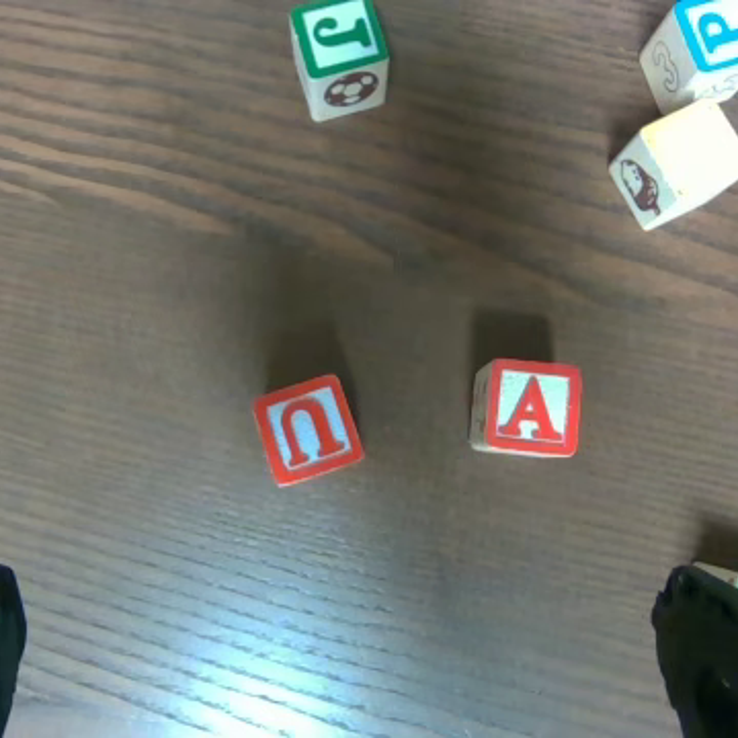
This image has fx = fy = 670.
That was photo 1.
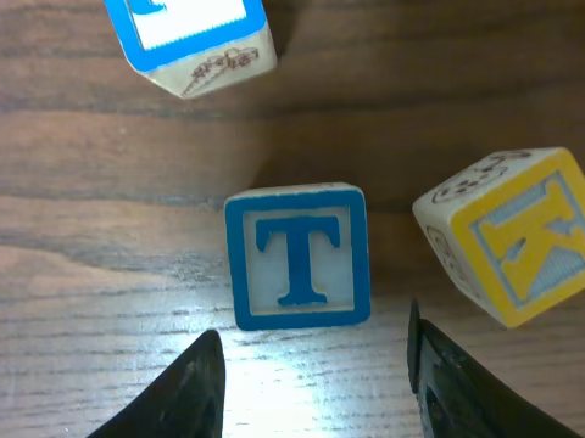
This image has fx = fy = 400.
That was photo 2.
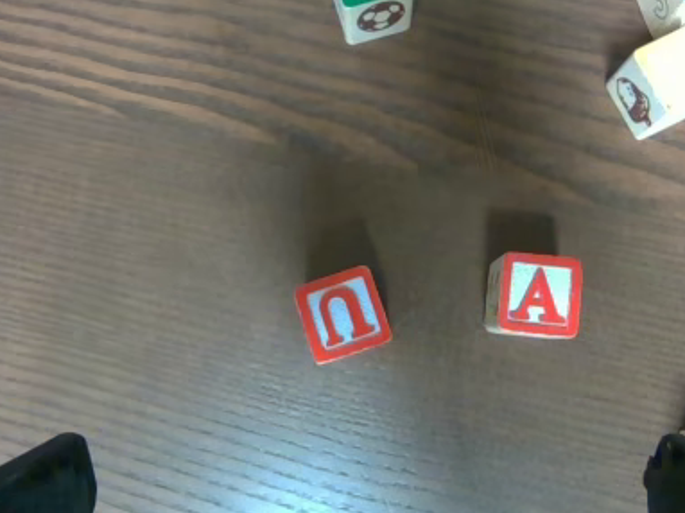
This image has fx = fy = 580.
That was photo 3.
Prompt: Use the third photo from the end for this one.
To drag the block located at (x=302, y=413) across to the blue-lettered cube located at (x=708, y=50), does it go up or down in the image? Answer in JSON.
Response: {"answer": "up"}

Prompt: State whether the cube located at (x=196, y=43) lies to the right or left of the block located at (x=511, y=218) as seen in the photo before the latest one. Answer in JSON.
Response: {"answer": "left"}

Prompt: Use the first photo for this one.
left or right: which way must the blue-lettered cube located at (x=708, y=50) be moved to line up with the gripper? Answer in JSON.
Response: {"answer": "left"}

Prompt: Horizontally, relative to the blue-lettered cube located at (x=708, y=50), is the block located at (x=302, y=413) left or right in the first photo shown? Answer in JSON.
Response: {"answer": "left"}

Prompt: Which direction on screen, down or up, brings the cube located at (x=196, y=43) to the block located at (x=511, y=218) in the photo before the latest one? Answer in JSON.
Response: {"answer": "down"}

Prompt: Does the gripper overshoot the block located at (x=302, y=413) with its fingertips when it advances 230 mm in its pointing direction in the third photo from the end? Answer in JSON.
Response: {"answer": true}

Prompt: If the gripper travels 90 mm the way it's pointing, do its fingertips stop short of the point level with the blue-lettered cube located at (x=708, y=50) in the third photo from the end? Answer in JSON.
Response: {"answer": true}

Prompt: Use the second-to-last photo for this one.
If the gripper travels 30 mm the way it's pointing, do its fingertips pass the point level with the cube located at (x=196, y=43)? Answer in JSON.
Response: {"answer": true}

